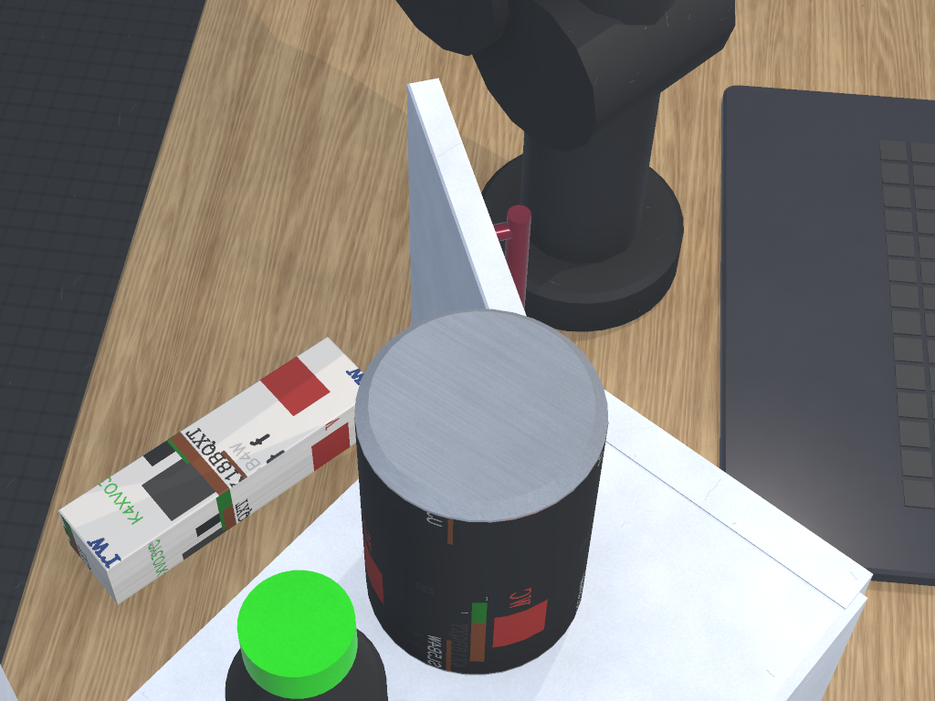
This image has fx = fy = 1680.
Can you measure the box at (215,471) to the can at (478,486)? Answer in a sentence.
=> The segment joining the box at (215,471) and the can at (478,486) has a length of 420 millimeters.
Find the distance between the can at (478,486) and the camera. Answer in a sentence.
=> The distance between the lens and the can at (478,486) is 471 millimeters.
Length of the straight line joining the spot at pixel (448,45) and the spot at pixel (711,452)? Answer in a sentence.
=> The straight-line distance between the spot at pixel (448,45) and the spot at pixel (711,452) is 265 millimeters.
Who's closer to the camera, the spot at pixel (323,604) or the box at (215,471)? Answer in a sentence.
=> In this photo, of the spot at pixel (323,604) and the box at (215,471), the one closer to the camera is the spot at pixel (323,604).
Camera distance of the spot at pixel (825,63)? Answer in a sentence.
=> The depth of the spot at pixel (825,63) is 1100 millimeters.
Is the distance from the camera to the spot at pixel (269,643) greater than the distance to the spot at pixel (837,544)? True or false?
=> False.
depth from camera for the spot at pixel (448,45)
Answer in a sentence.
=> The spot at pixel (448,45) sits 858 millimeters from the camera.
